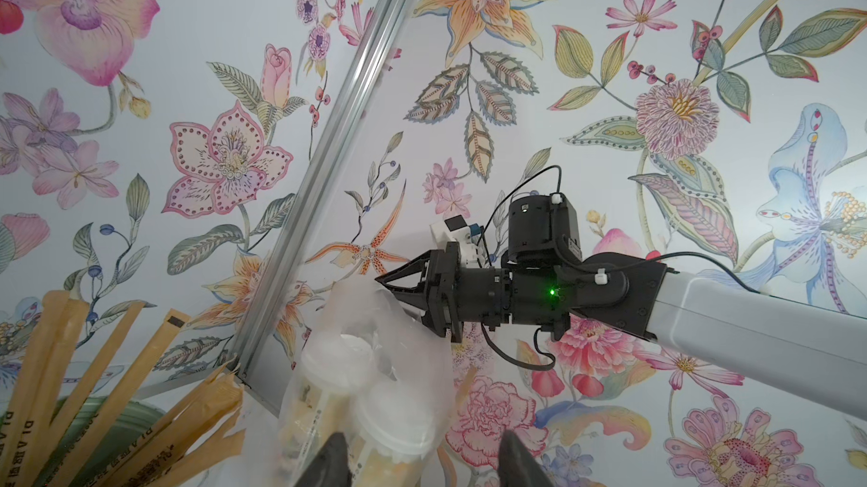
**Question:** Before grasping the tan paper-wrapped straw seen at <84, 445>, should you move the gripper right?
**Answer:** No

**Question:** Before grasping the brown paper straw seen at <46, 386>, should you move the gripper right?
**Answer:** No

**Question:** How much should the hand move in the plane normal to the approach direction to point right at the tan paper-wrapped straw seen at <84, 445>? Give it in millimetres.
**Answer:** left by 207, down by 90

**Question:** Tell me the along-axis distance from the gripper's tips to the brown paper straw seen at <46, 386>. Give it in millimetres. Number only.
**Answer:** 72

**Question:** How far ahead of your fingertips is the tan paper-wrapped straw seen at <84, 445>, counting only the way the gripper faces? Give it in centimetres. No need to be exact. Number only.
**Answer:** 7

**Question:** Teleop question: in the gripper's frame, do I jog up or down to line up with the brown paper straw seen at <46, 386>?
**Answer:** down

